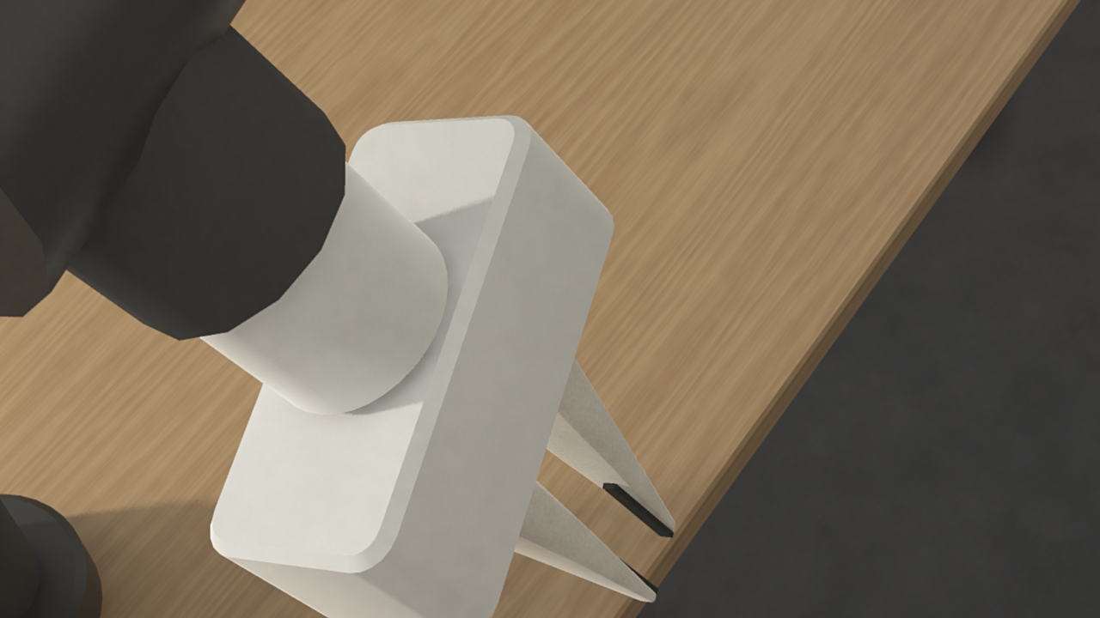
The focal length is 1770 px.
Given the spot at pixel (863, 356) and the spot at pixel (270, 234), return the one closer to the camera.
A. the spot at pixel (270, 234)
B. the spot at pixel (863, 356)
A
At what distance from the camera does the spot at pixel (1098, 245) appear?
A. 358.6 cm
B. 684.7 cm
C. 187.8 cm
C
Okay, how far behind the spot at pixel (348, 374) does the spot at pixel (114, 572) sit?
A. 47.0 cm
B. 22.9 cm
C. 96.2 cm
A
